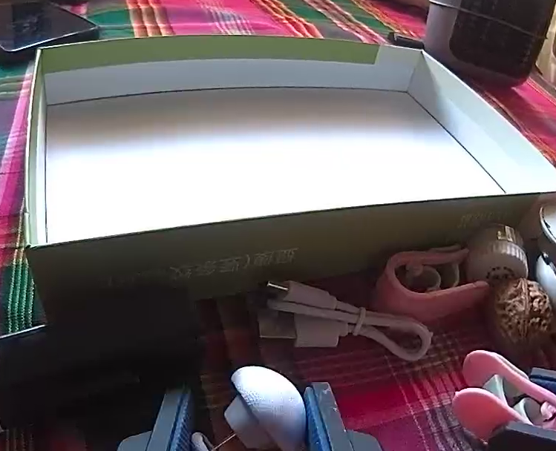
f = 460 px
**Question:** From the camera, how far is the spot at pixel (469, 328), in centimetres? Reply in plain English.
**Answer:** Relative to the camera, the spot at pixel (469, 328) sits at a depth of 16.6 centimetres.

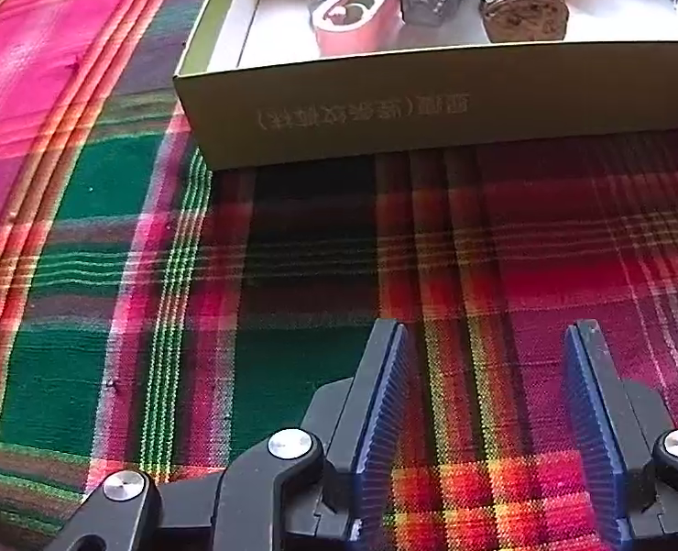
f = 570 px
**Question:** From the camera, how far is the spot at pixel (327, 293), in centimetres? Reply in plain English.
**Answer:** Relative to the camera, the spot at pixel (327, 293) sits at a depth of 14.4 centimetres.

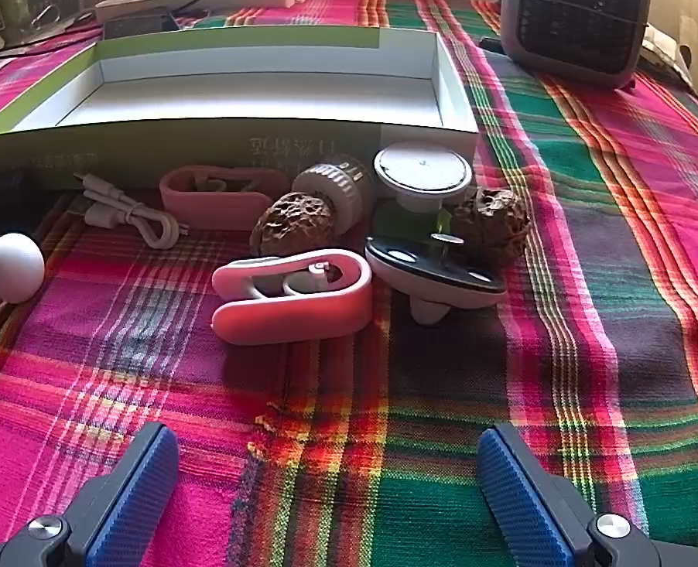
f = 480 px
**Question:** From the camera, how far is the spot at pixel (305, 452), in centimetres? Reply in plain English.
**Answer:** Relative to the camera, the spot at pixel (305, 452) sits at a depth of 11.7 centimetres.

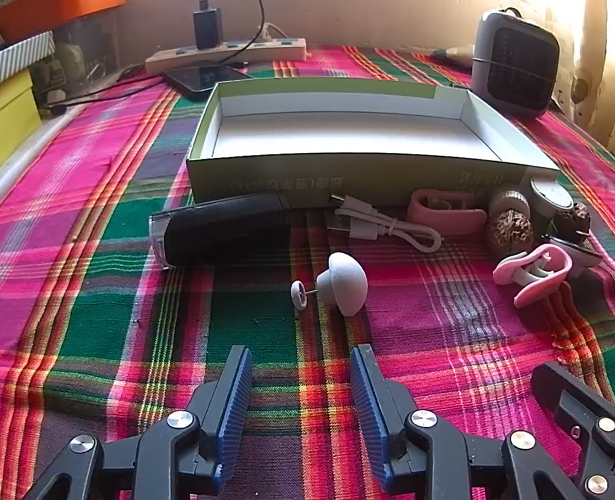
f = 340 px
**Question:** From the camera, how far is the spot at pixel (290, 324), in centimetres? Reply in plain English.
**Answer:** Relative to the camera, the spot at pixel (290, 324) sits at a depth of 13.8 centimetres.

